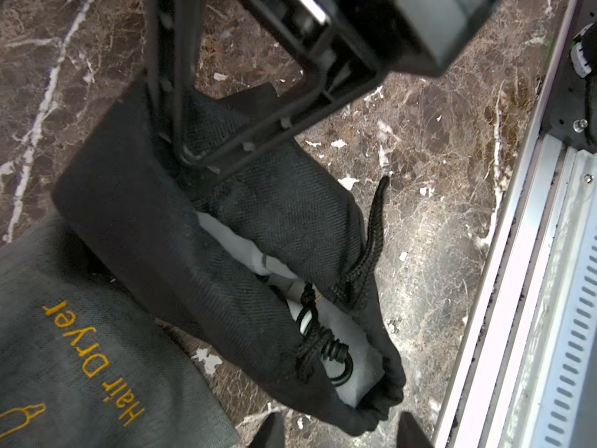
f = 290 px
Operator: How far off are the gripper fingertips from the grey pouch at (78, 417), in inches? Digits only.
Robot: 6.9
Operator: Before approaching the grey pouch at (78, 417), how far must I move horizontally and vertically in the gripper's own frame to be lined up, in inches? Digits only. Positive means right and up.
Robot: (-6.0, -2.6)
